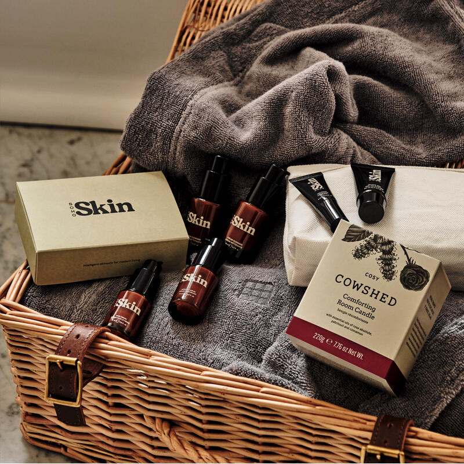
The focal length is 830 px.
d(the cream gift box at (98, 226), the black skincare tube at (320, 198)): 19.6 centimeters
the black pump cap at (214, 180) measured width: 2.3 centimeters
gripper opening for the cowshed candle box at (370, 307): 9.4 centimeters
